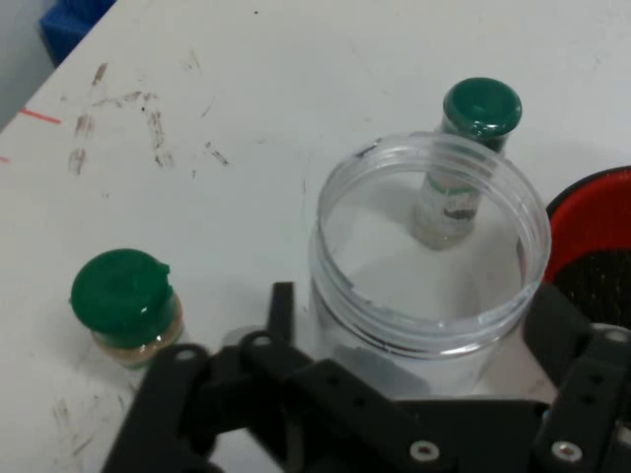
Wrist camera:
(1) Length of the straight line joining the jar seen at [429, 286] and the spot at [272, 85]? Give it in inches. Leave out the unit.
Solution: 7.5
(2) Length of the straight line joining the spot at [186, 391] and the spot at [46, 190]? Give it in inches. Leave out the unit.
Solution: 12.0
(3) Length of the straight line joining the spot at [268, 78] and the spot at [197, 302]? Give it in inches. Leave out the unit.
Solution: 7.3
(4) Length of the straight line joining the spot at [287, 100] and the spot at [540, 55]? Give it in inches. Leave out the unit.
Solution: 7.6
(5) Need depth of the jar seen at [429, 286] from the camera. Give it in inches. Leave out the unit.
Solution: 13.6
